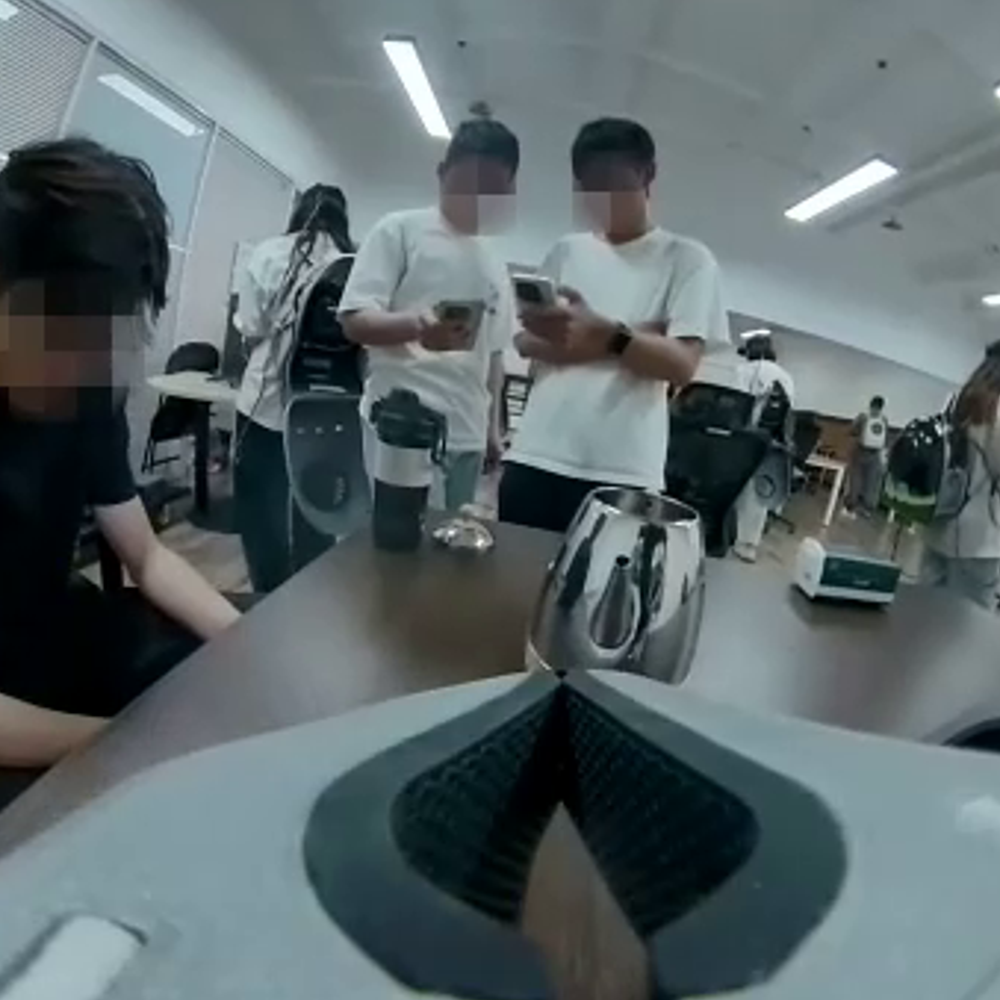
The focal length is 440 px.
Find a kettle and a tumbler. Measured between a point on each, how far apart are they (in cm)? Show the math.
Kettle: at (620, 585), depth ~ 29.0 cm
Tumbler: at (405, 470), depth ~ 55.9 cm
Offset across the image ~ 25.4 cm
Depth offset = 55.9 - 29.0 = 26.9 cm
Straight-line distance = sqrt(offset across the image**2 + depth offset**2) = sqrt(25.4**2 + 26.9**2) = 37.0 cm
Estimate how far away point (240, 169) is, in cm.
245.3
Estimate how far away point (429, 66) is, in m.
2.976
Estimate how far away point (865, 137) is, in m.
2.958
